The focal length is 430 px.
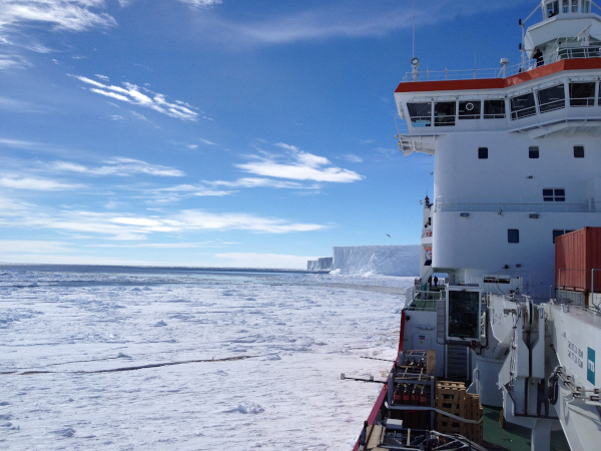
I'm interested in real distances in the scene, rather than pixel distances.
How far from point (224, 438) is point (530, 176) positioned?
12.0 m

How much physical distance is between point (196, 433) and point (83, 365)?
6689 millimetres

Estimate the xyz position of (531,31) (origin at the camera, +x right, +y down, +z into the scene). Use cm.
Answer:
(904, -759, 1683)

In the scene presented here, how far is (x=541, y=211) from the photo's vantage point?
1324 centimetres

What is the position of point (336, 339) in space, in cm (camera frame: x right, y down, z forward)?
(149, 478, 1806)

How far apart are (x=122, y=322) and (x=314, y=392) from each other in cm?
1447

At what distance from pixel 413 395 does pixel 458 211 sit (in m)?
7.28

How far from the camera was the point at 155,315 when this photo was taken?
24750 millimetres

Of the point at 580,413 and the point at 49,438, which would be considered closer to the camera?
the point at 580,413

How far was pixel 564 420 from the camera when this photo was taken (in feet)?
14.2

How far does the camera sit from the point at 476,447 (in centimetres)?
676

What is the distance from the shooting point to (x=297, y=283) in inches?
2970

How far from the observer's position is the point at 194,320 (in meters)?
22.9

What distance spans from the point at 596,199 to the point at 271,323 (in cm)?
1524

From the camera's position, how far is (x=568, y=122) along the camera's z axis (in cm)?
1312

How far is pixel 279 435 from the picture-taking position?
7859 millimetres

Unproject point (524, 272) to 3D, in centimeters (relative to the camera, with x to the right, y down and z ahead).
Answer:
(651, 135, 1249)

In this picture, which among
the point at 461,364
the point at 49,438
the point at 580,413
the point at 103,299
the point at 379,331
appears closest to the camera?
the point at 580,413

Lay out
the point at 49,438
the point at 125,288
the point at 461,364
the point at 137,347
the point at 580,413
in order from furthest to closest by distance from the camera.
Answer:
the point at 125,288
the point at 137,347
the point at 461,364
the point at 49,438
the point at 580,413

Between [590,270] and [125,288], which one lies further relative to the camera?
[125,288]

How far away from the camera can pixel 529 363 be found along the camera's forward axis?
579 centimetres

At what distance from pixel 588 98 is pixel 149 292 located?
40600 millimetres
